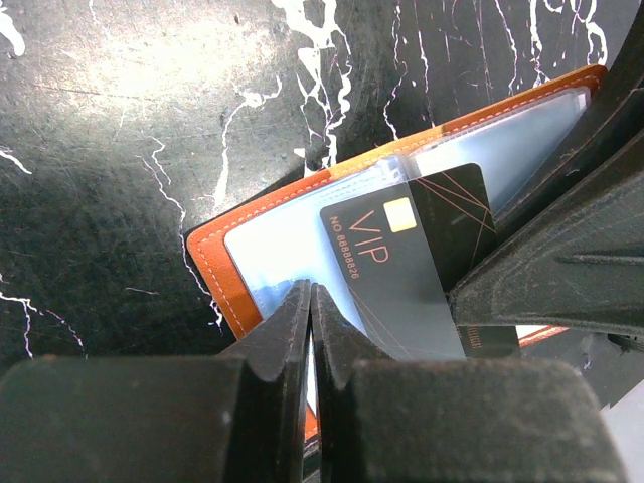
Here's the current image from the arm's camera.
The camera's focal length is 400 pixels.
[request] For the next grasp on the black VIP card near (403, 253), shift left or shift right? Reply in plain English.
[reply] Should be right.
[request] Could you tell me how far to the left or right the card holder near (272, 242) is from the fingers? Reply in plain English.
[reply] Just about 1.3cm left.
